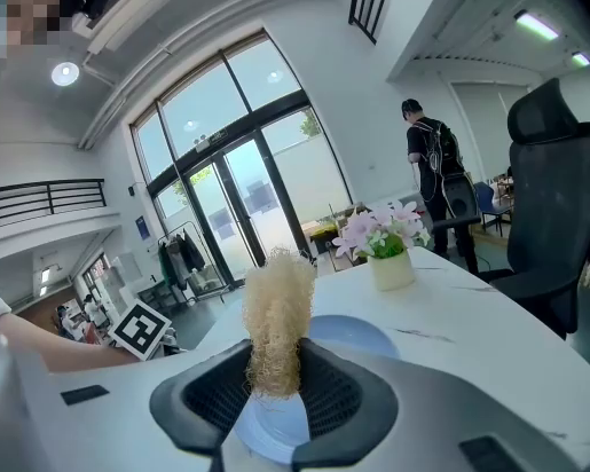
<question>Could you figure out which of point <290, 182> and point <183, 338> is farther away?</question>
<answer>point <290, 182></answer>
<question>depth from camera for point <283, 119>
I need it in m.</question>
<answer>about 2.58 metres</answer>
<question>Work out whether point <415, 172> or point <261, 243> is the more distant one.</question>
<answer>point <261, 243></answer>
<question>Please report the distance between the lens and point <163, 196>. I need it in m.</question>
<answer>about 2.97 metres</answer>
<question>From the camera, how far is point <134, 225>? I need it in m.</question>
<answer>about 2.79 metres</answer>
